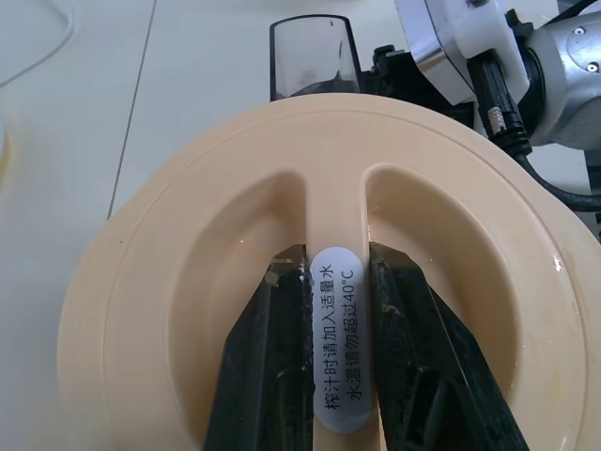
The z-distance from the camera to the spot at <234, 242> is 11 centimetres.
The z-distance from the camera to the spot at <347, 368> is 8 centimetres.
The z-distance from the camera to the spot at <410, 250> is 11 centimetres.
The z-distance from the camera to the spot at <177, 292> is 9 centimetres.
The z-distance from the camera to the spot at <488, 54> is 14 centimetres.
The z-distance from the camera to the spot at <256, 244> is 11 centimetres.
